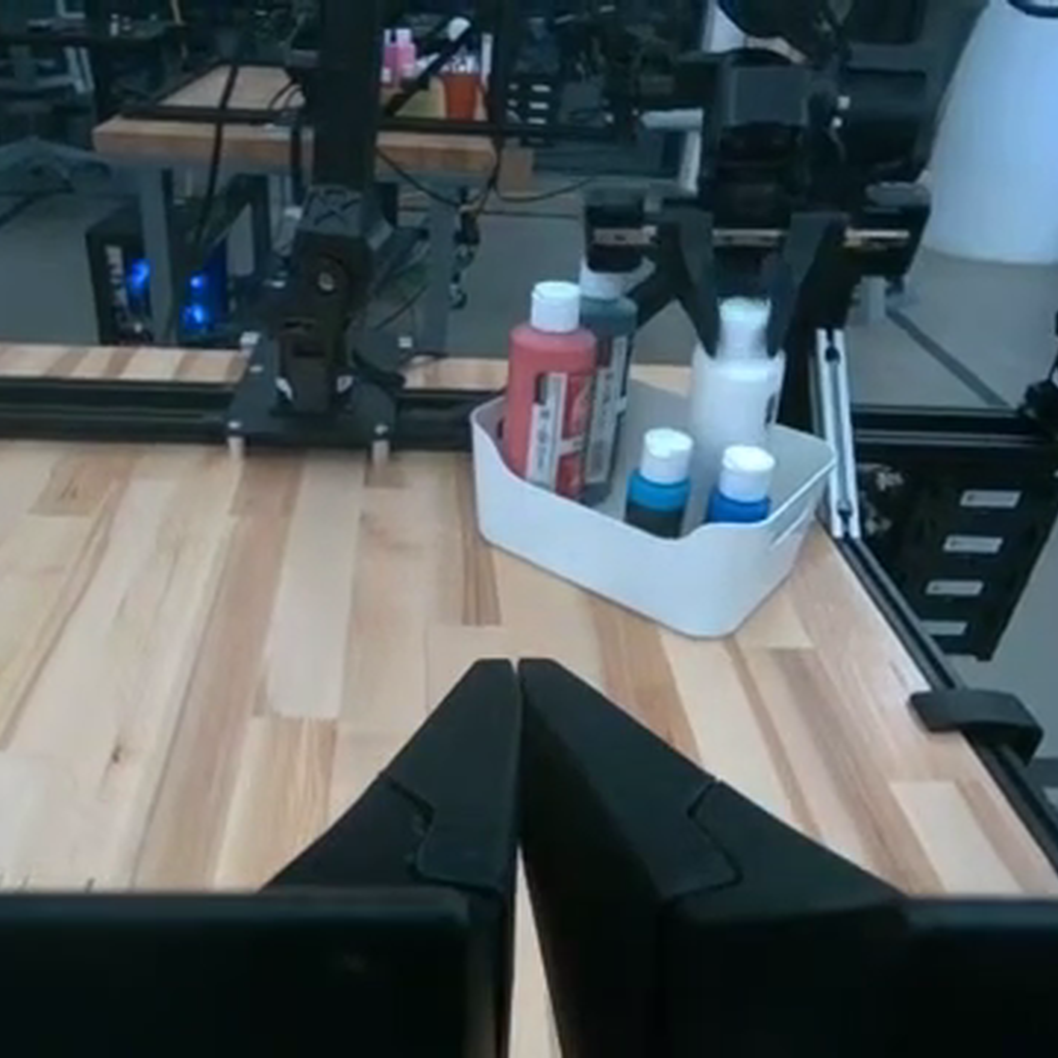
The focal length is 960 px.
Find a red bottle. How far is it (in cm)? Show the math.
Location: (551, 348)
Edges: (539, 485), (560, 284)
Size in the image = sqrt((560 - 539)^2 + (485 - 284)^2) = 202 px
True size ≈ 11.8 cm
Distance from the camera = focal length * true size / size in the image = 960 * 11.8 / 202 = 56.1 cm
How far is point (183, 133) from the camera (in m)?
1.837
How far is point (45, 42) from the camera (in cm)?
376.4
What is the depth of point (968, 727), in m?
0.486
